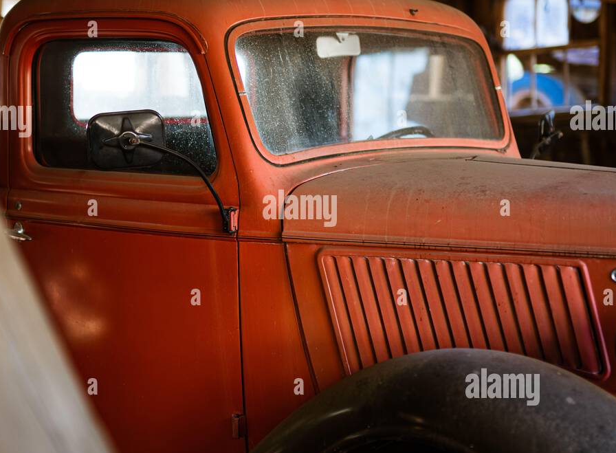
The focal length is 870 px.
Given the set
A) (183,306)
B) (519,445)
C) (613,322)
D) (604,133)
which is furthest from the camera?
(604,133)

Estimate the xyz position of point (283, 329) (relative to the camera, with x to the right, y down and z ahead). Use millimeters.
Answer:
(-69, 292, 2456)

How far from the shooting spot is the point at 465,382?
72.0 inches

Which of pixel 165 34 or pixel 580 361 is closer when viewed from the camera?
pixel 580 361

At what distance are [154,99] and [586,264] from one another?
1.36 meters

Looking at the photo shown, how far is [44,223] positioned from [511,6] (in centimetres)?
944

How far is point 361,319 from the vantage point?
2390 millimetres

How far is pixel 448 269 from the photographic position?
90.6 inches

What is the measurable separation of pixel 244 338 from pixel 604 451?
1.12 meters

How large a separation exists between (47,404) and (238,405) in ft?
4.13

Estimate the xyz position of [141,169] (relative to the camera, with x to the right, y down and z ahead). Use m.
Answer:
(-0.51, -0.18, 2.69)

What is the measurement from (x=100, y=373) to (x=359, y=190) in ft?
3.34

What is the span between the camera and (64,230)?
9.02 ft

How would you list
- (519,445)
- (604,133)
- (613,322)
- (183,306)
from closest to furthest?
1. (519,445)
2. (613,322)
3. (183,306)
4. (604,133)

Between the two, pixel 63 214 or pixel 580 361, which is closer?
pixel 580 361

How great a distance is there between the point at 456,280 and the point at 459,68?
3.76ft

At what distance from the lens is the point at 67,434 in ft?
4.26

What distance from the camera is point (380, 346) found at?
2.37 m

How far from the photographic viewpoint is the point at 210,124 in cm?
254

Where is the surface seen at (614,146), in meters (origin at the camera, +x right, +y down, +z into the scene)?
(3.38, -0.88, 9.62)

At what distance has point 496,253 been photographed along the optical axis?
2.26m

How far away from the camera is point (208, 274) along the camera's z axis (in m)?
2.52

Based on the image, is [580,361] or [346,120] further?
[346,120]
